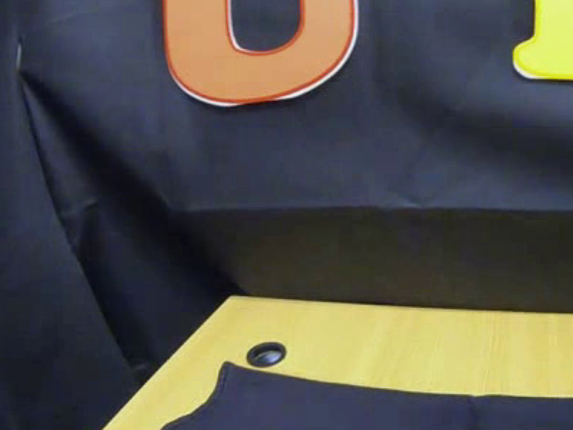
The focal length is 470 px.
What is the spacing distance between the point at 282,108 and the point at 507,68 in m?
0.268

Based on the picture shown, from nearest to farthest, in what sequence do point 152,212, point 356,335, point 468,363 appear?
point 468,363 → point 356,335 → point 152,212

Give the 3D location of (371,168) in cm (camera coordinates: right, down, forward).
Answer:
(9.8, -6.3, 53.6)

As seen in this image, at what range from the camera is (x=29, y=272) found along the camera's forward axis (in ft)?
2.320

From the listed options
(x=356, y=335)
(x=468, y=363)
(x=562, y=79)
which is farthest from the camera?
(x=356, y=335)

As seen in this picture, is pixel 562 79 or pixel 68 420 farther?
pixel 68 420

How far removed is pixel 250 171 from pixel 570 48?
1.379 ft

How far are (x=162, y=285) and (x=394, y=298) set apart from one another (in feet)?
1.360

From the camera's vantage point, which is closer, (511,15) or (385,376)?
(511,15)

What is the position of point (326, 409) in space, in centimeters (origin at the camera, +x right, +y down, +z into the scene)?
(3.5, 22.7, 43.7)

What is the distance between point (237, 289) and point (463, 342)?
38.7cm

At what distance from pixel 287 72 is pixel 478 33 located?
8.95 inches

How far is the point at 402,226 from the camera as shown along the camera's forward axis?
0.547 meters

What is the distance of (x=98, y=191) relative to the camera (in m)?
0.742

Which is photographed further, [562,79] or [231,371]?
[231,371]

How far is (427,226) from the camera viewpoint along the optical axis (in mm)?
533

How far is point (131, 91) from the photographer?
0.642 m

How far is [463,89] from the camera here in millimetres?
459

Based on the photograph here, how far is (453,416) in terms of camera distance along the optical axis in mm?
388

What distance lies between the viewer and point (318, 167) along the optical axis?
56.4 cm

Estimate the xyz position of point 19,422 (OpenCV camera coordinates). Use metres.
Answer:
(-0.542, 0.400, 0.692)

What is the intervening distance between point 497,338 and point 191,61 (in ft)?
1.914

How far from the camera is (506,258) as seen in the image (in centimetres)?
51.1
